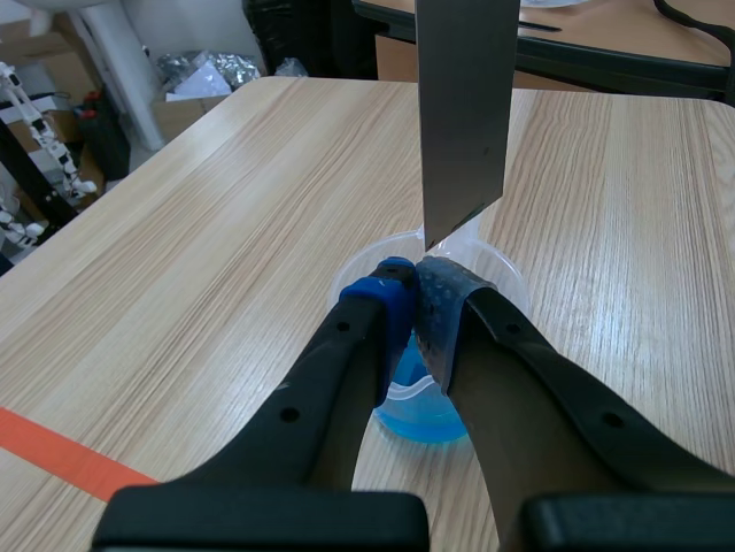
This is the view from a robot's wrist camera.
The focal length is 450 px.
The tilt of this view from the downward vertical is 46 degrees.
